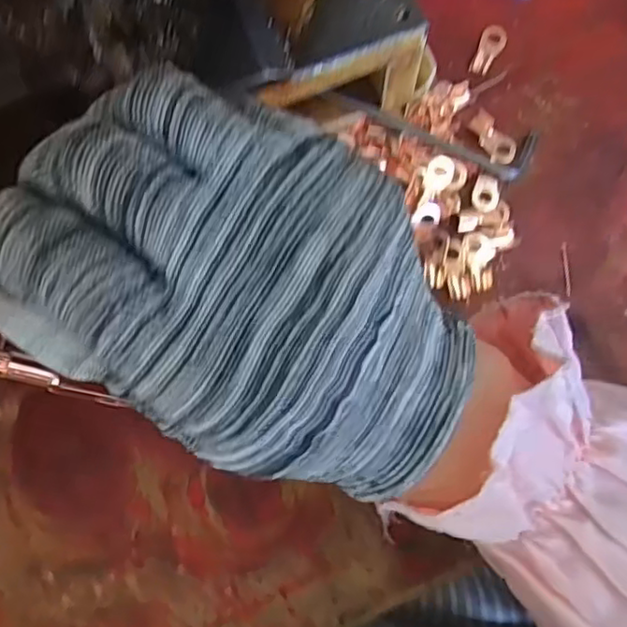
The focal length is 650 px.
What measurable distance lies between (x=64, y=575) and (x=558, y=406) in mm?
207

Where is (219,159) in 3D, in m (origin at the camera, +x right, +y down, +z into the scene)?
(-0.019, -0.031, 0.130)

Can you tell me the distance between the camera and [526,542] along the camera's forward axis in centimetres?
18.8

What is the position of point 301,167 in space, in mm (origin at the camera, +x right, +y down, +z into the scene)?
(-2, -31, 137)

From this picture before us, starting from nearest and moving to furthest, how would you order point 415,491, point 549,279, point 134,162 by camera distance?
point 134,162 → point 415,491 → point 549,279

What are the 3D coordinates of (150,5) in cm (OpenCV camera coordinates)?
(-5.9, -11.2, 23.4)

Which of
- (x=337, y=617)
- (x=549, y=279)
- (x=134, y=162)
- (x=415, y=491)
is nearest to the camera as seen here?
(x=134, y=162)

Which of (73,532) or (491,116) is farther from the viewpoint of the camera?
(491,116)

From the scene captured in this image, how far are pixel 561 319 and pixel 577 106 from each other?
0.15 m

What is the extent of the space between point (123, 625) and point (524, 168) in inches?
10.19

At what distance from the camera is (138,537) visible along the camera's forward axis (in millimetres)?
265

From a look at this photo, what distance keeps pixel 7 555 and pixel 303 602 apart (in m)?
0.12

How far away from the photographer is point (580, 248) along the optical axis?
287 mm

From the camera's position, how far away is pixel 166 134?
0.13 metres

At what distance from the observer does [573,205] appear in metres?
0.29

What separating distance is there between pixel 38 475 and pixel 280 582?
0.11 m

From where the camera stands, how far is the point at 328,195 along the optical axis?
0.452 ft

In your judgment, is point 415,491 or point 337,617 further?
point 337,617

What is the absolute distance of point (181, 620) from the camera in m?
0.26

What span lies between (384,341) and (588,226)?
177 millimetres

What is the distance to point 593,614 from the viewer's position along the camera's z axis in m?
0.19

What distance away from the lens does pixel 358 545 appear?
0.863 ft

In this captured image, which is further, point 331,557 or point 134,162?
point 331,557
